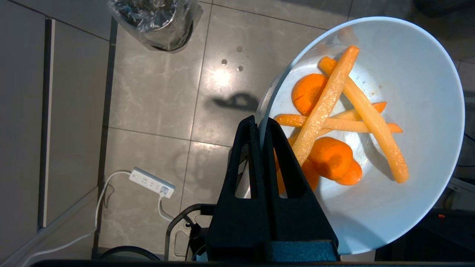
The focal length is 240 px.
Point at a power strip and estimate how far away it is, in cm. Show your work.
Pixel: (141, 177)
Edge pixels: (131, 172), (173, 193)
Apparent size = √((173 - 131)² + (193 - 172)²) = 47 px
Actual size ≈ 21.0 cm
Depth = focal length · actual size / apparent size = 240 · 21.0 / 47 = 107.2 cm
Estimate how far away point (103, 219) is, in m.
1.159
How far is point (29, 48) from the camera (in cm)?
54.1
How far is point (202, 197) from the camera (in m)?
1.169
